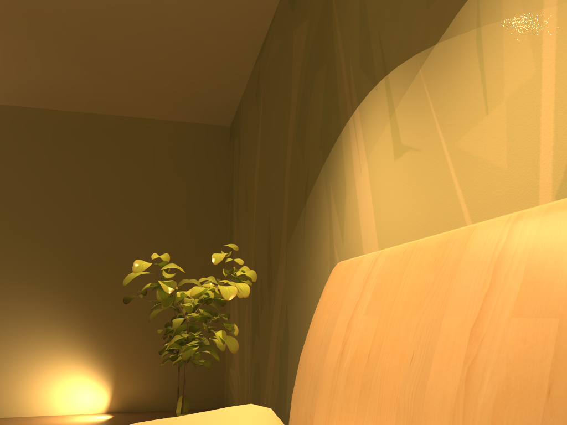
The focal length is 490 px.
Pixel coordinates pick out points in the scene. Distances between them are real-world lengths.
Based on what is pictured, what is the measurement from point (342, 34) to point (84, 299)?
309cm

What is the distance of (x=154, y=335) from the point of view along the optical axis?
3922 mm

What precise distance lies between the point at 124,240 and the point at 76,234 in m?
0.37

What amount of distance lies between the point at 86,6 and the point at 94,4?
57 millimetres

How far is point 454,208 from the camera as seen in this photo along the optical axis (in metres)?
0.96

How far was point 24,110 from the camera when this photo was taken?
4.02 m

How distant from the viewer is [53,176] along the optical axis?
13.0ft

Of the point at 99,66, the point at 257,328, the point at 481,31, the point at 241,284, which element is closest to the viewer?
the point at 481,31

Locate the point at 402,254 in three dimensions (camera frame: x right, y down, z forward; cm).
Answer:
(24, 9, 101)

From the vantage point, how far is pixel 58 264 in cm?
385

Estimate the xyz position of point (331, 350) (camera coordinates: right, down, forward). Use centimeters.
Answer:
(11, 32, 114)

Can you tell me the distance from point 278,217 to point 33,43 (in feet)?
6.55

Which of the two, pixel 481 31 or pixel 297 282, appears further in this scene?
pixel 297 282

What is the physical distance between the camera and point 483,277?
2.30 ft

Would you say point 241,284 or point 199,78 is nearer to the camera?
point 241,284

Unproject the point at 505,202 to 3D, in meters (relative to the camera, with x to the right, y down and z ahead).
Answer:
(0.37, -0.02, 0.82)

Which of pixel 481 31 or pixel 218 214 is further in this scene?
pixel 218 214

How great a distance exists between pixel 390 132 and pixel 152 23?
6.93 feet

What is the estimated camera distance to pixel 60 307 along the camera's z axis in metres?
3.79

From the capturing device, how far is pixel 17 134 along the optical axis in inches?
156

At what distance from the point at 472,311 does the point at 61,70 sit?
346cm

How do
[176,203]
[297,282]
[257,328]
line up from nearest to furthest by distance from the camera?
[297,282] < [257,328] < [176,203]

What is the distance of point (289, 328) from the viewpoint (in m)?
2.11
